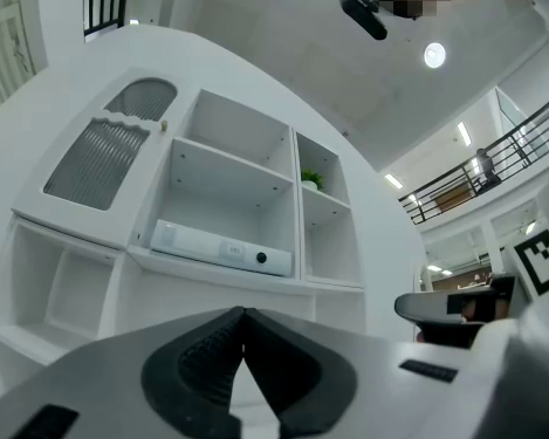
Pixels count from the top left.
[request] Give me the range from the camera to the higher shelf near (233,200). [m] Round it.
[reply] About 0.66 m from the camera.
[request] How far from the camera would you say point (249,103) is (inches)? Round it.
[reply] Depth: 42 in.
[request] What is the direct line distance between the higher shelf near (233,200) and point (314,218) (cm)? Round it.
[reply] Estimated: 36 cm.
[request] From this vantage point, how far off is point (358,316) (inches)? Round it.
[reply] 21 in or so.
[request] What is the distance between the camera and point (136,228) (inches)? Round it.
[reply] Looks like 11 in.
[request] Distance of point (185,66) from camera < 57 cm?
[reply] Nope.
